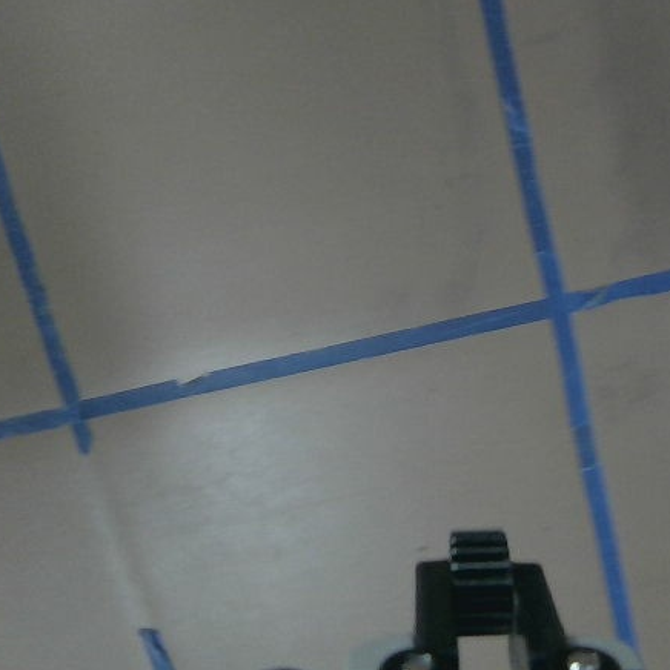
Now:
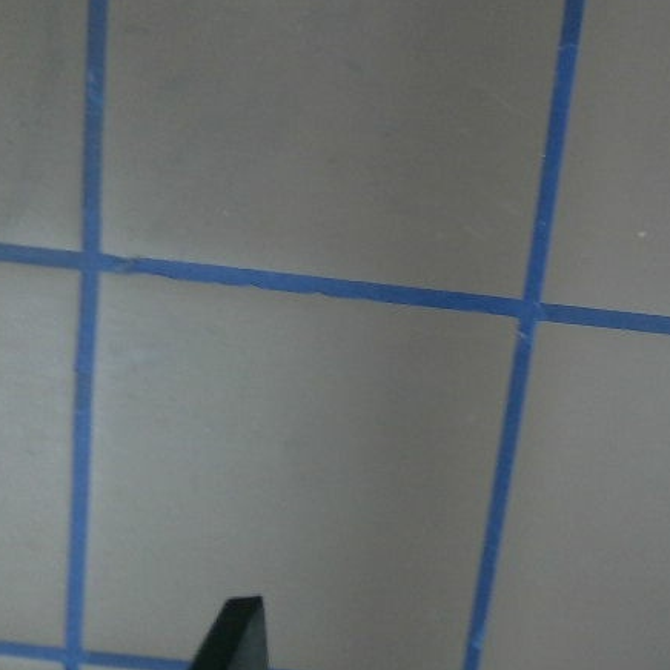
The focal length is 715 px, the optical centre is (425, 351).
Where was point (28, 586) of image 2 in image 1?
hidden
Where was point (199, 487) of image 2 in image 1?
out of view
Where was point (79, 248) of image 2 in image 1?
[543, 295]
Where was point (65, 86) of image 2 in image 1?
[485, 129]
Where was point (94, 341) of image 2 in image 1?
[581, 390]
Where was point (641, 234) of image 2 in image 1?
out of view
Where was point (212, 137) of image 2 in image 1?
[656, 124]
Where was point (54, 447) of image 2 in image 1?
[566, 517]
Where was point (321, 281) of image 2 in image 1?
out of view
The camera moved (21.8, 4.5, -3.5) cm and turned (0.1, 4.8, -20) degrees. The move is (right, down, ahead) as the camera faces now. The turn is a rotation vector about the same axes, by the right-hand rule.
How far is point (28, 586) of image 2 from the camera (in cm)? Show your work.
Same point in image 1: hidden, so can't triangulate
Estimated depth ~ 42.1 cm
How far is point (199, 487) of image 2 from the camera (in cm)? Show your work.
Same point in image 1: out of view, so can't triangulate
Estimated depth ~ 41.0 cm
